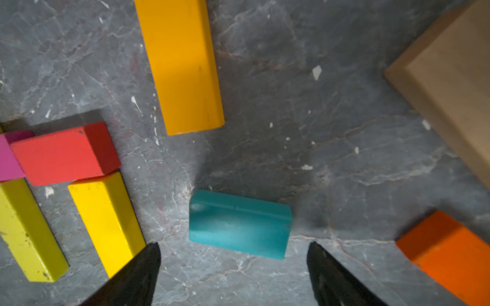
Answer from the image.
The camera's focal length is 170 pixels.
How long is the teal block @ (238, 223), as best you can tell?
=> It's about 0.060 m long.
